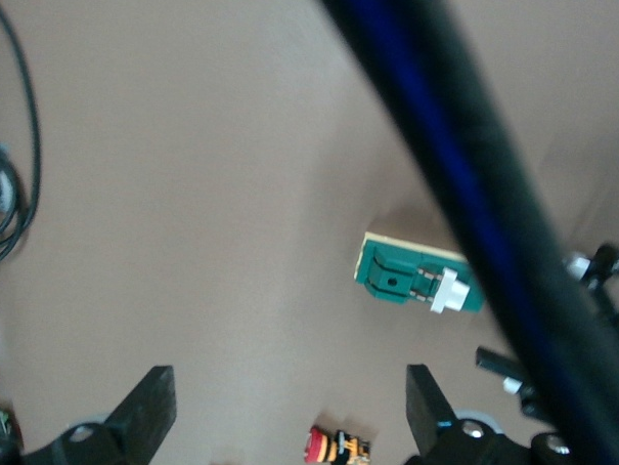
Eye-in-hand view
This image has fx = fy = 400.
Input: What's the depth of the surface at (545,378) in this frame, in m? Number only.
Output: 0.218
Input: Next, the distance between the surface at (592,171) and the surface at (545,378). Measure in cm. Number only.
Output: 20.0
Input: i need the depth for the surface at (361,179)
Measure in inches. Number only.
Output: 14.0
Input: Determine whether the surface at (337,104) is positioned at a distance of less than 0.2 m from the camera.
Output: no
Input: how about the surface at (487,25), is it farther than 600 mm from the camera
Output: no
